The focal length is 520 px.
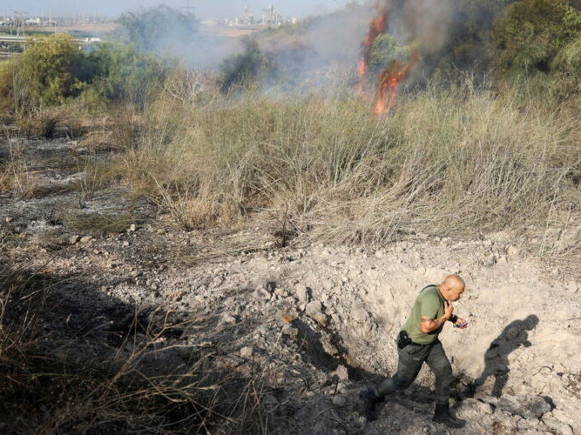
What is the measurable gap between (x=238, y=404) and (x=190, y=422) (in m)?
0.32

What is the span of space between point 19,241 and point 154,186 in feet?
7.08

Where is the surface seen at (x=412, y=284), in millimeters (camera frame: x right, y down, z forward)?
(1066, 592, 4627)

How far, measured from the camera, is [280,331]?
3.87 metres

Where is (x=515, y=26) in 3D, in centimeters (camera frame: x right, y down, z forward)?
(537, -458, 1278)

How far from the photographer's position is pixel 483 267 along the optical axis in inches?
188

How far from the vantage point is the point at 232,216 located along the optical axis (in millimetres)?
5923

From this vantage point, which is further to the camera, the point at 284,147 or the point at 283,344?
the point at 284,147

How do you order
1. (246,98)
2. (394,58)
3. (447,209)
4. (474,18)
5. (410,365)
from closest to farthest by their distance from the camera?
(410,365) → (447,209) → (246,98) → (394,58) → (474,18)

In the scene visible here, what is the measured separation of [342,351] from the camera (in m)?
4.12

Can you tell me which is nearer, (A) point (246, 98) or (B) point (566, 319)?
(B) point (566, 319)

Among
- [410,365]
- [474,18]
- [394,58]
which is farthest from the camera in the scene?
[474,18]

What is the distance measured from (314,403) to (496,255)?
8.66 feet

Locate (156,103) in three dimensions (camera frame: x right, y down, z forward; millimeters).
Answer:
(-2122, -1812, 8144)

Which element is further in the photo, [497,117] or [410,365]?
[497,117]

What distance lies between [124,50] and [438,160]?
34.2 ft

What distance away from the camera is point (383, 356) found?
419 centimetres

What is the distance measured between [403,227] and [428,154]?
1338 mm

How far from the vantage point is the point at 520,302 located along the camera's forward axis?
14.3ft

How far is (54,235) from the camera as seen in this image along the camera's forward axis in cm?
547

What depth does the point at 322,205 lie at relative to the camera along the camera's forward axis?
19.0 ft

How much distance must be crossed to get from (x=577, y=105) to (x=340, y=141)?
15.7 ft

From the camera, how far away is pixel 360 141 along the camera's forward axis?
6411 mm
